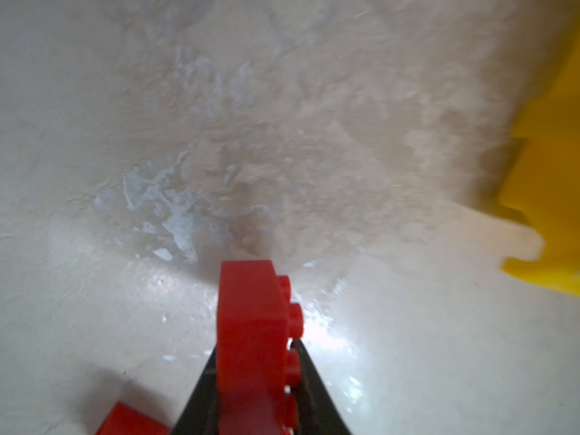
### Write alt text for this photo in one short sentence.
A red toy brick between dark gripper fingers above a scuffed pale surface, with a yellow plastic object to the right.

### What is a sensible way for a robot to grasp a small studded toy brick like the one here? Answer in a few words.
Pinch its flat, opposite sides

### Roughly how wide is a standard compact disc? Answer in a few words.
About 12 centimetres

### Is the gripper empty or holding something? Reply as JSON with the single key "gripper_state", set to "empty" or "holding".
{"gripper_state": "holding"}

### Tell which is farther away: the spot at (325, 404) or the spot at (203, 148).
The spot at (203, 148).

### Depth order question: does the spot at (207, 149) come after the small red lego seen at (251, 331) going away from the camera? Return a boolean.
True

